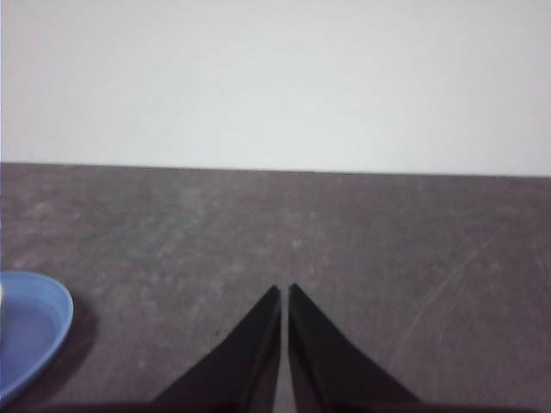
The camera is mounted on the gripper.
### Range to the spot at pixel 83,161? Answer in a sentence.
It's roughly 0.773 m from the lens.

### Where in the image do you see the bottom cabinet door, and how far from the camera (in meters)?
I can't see the bottom cabinet door here.

### Is a plate visible?
Yes.

### Find the distance between the spot at pixel 428,369 and the camera. Answer in a sentence.
Its depth is about 0.310 m.

